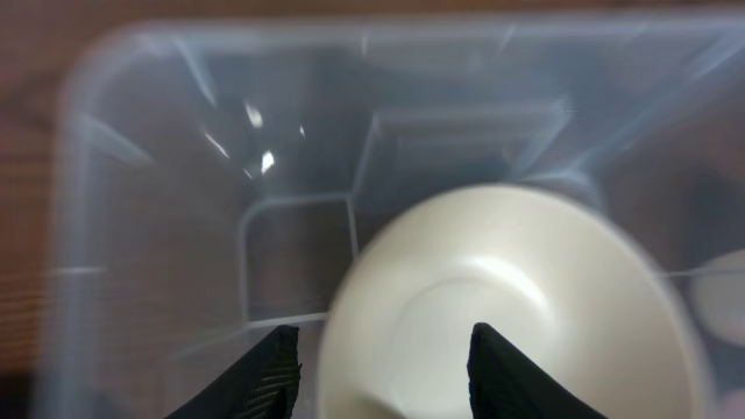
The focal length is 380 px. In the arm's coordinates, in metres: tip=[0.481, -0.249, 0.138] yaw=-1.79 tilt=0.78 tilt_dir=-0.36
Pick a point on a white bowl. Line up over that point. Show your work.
White bowl: pixel (497, 256)
Spot straight below the gripper: (351, 340)
Offset right in the image ≈ 0.080 m
Offset up in the image ≈ 0.044 m
Image right, in the arm's axes = (cos(yaw), sin(yaw)) = (cos(-1.79), sin(-1.79)) = (-0.217, -0.976)
Image up, in the arm's axes = (-sin(yaw), cos(yaw)) = (0.976, -0.217)
Move = offset right × image right + offset up × image up = 0.080 × (-0.217, -0.976) + 0.044 × (0.976, -0.217) = (0.026, -0.088) m
New position = tip + move = (0.481, -0.249) + (0.026, -0.088) = (0.507, -0.337) m
Length of the move = √(0.026² + (-0.088)²) = 0.092 m
Lined up to begin with (within 0.02 m)? 0.092 ≥ 0.02, so no
